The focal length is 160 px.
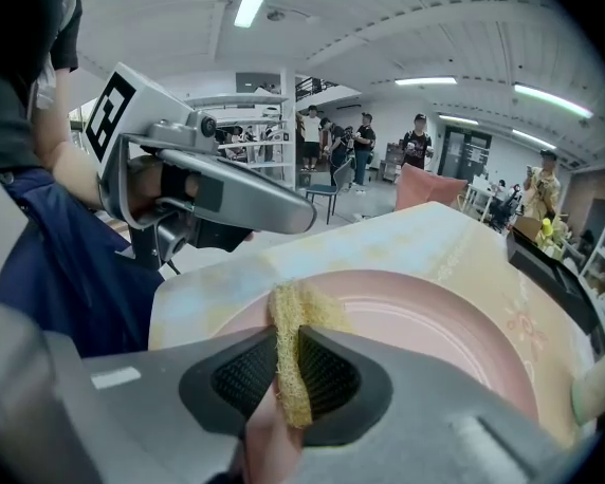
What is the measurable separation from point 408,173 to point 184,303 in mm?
1808

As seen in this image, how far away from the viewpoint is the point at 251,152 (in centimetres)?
311.0

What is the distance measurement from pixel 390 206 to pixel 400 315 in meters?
3.284

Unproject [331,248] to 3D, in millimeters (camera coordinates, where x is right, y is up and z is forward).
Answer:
(43, -10, 234)

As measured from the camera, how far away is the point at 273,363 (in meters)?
0.091

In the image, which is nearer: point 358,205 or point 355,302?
point 355,302

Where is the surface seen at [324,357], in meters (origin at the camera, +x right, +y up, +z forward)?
(0.012, -0.062, 0.074)

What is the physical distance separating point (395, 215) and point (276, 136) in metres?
3.140

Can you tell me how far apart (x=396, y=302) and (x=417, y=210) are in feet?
1.241

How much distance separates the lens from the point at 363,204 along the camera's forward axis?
2843mm

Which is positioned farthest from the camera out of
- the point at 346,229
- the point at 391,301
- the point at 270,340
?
the point at 346,229

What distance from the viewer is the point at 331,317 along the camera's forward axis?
0.118 meters

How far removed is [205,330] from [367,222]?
31.8 cm

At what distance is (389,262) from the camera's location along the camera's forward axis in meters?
0.210

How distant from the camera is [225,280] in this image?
0.571ft

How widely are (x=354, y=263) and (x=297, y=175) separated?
3739 mm

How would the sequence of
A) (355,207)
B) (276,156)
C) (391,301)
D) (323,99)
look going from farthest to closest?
(323,99)
(276,156)
(355,207)
(391,301)

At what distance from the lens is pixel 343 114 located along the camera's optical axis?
4571 mm

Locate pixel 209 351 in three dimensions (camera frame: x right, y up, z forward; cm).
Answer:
(-4.1, -5.0, 5.7)

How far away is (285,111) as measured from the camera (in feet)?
8.562

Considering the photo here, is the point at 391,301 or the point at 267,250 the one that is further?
the point at 267,250

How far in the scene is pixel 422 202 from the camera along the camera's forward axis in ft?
4.381

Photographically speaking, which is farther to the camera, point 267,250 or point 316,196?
point 316,196
